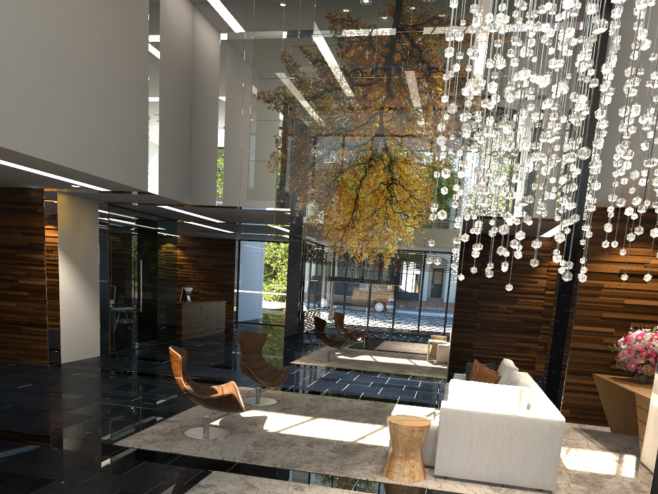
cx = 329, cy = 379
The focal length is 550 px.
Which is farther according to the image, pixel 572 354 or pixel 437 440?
pixel 572 354

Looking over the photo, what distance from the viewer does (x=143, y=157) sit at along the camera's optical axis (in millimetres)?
8044

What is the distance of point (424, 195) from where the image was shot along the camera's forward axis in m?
7.81

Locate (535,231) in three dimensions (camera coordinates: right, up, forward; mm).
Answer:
(3801, 2739, 10194)

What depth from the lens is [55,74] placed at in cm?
621

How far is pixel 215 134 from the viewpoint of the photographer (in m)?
9.26

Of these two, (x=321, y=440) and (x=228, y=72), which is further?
(x=228, y=72)

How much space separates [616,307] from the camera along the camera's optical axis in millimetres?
7081

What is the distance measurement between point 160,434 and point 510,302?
820 cm

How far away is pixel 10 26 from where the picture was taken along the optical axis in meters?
5.55

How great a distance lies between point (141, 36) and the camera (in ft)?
25.3

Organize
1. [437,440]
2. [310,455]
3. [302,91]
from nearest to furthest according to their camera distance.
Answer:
[437,440] → [310,455] → [302,91]

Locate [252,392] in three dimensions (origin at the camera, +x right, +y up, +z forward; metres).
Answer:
(-1.12, -0.18, 8.05)

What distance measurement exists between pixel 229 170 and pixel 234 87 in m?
1.29

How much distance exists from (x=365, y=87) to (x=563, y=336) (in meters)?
4.45

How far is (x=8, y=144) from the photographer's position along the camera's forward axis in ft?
18.6

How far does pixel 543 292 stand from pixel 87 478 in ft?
31.5

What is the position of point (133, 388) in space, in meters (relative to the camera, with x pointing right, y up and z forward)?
(-2.78, -0.11, 7.88)

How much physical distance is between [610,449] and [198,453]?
4.56 metres

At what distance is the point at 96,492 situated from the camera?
4.21 metres

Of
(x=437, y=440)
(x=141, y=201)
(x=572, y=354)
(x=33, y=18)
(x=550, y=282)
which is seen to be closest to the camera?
(x=437, y=440)

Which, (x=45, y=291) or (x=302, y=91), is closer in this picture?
(x=302, y=91)

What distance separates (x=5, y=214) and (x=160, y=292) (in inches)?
152
